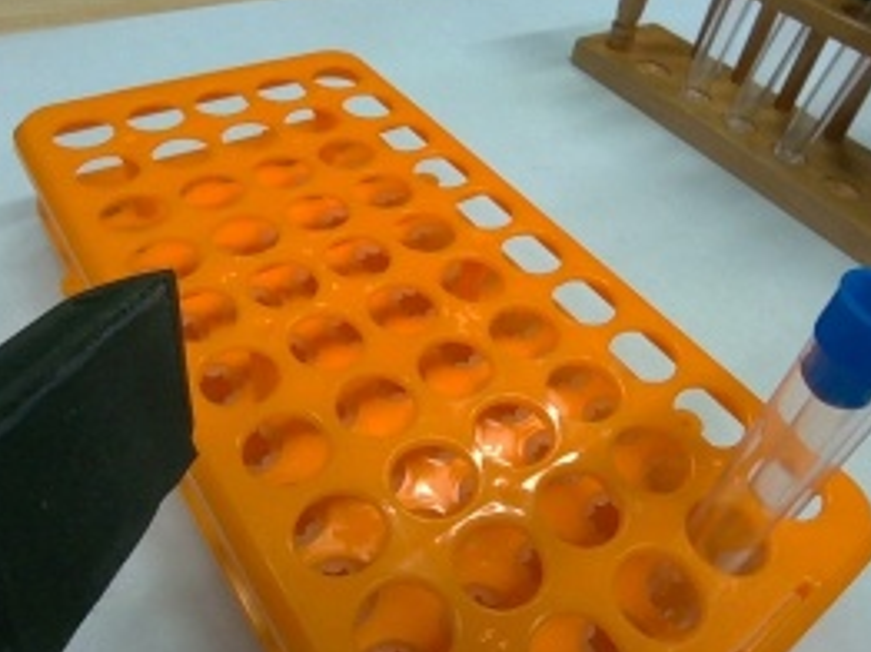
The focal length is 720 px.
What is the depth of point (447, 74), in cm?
38.4
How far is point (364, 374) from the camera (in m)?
0.170
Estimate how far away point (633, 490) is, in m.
0.158
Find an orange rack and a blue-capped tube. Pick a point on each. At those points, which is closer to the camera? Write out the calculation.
Orange rack: at (467, 420), depth ≈ 16.4 cm
Blue-capped tube: at (819, 417), depth ≈ 12.2 cm
Depths: 12.2 < 16.4
Closer to the camera: blue-capped tube
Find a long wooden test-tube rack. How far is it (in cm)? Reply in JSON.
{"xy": [852, 194], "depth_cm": 33.1}
